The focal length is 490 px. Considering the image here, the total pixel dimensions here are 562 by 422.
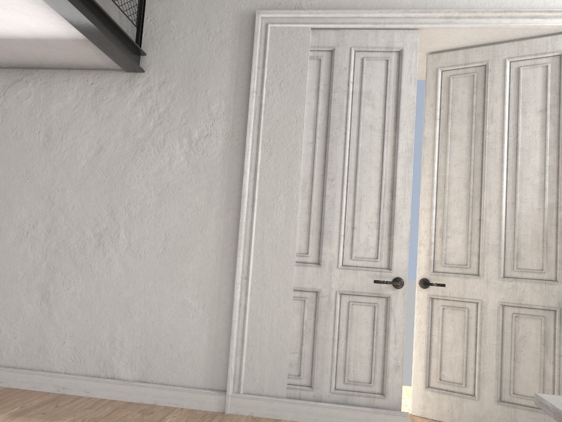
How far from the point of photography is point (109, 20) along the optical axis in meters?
3.22

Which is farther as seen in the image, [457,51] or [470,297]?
[457,51]

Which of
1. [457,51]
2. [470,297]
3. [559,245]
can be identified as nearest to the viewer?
[559,245]

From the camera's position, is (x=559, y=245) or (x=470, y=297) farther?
(x=470, y=297)

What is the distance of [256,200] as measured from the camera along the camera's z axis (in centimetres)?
354

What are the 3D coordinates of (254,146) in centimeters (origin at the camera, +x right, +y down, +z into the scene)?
(-20, -51, 358)

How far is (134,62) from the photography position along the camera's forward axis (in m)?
3.58

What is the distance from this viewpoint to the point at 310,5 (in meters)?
3.63

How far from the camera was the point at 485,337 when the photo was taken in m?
3.45

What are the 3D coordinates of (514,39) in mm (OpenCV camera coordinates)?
(1728, -1296, 3601)

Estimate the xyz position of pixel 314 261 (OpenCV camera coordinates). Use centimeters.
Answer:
(24, 33, 348)

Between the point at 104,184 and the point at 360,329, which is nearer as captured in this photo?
the point at 360,329

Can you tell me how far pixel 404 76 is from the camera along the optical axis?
11.5 ft

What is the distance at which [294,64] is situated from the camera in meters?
3.61

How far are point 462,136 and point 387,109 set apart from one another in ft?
2.19

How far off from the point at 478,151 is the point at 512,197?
42 cm

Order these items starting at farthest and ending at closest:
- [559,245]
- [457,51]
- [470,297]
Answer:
1. [457,51]
2. [470,297]
3. [559,245]

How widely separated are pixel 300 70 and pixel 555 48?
5.91 feet

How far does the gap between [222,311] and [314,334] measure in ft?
2.22

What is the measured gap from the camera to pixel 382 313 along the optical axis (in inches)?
133

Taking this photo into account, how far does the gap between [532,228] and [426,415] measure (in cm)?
156

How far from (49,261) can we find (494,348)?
3.33m

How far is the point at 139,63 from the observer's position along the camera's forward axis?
376cm
